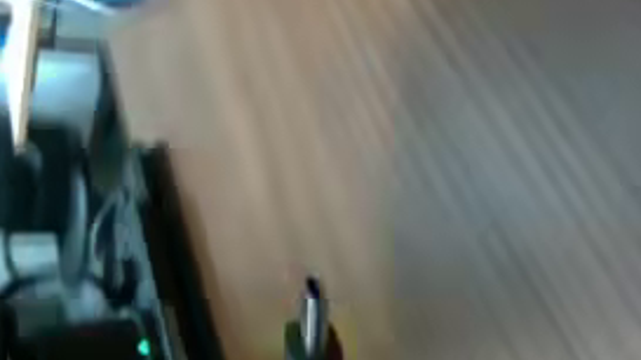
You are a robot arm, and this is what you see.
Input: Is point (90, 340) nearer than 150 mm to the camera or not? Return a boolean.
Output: false
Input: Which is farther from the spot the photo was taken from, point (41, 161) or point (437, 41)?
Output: point (41, 161)
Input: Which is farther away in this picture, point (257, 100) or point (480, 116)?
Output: point (257, 100)
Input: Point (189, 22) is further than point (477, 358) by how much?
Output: about 236 mm
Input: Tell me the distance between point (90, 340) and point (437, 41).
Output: about 233 mm
